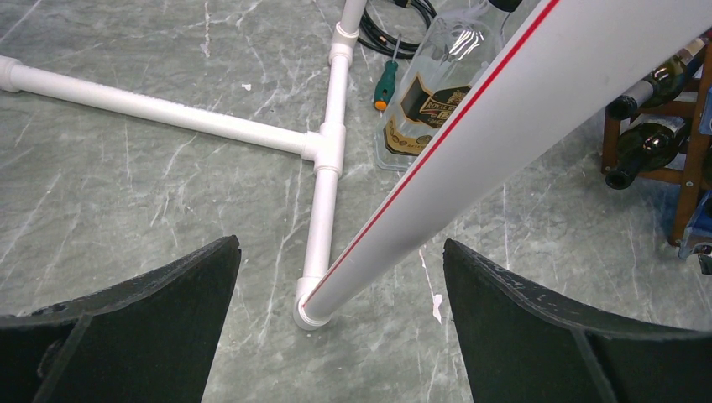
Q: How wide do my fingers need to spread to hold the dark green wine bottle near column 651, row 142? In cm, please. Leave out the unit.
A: 7.1
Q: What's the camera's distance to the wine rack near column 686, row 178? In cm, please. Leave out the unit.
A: 51.5
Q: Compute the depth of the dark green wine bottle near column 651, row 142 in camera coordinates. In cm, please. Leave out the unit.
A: 51.3
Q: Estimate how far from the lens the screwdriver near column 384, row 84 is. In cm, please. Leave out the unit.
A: 51.0
